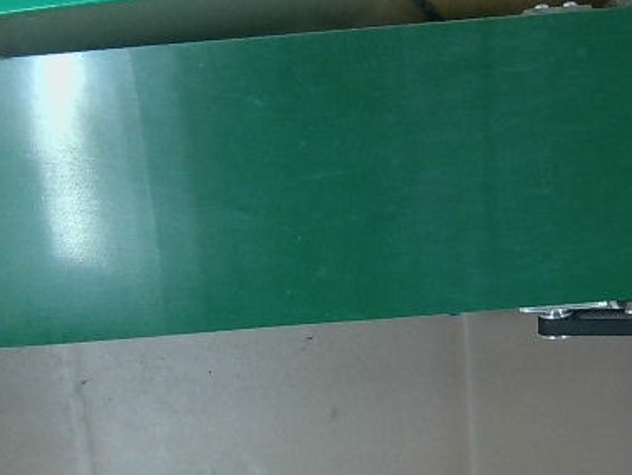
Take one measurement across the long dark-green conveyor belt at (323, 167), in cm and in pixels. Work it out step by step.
Physical size ≈ 14.6 cm
Opposite edges: (316, 33), (333, 320)
Apparent size = sqrt((333 - 316)^2 + (320 - 33)^2) = 288 px
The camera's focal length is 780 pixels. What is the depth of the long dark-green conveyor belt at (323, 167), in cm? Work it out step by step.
Depth = focal length * physical size / apparent size = 780 * 14.6 / 288 = 39.5 cm
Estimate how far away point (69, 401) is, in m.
0.493
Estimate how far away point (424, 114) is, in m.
0.391
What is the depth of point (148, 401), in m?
0.494
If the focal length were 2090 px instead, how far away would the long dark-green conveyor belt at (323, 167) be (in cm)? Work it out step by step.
Depth = focal length * physical size / apparent size = 2090 * 14.6 / 288 = 106.0 cm
